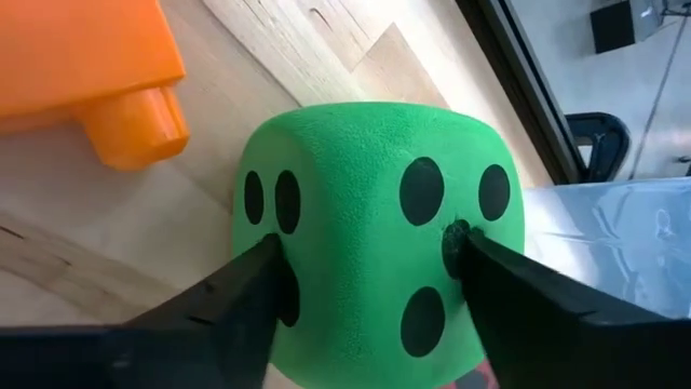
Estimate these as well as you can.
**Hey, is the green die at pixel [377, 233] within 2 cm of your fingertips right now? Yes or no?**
no

